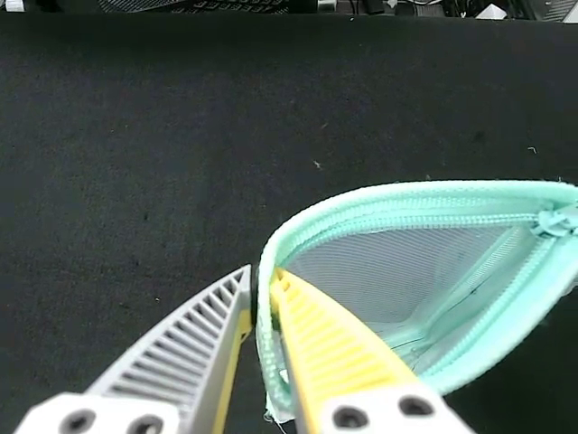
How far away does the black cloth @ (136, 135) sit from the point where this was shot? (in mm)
The depth is 303 millimetres.
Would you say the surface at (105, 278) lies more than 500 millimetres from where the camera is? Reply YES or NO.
NO
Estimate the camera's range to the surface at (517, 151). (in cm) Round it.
Roughly 30 centimetres from the viewpoint.
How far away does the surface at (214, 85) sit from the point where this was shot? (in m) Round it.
Its depth is about 0.31 metres.
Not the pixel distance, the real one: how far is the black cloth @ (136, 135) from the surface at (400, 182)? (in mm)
approx 195 millimetres
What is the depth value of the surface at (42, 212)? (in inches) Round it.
Maybe 11 inches.
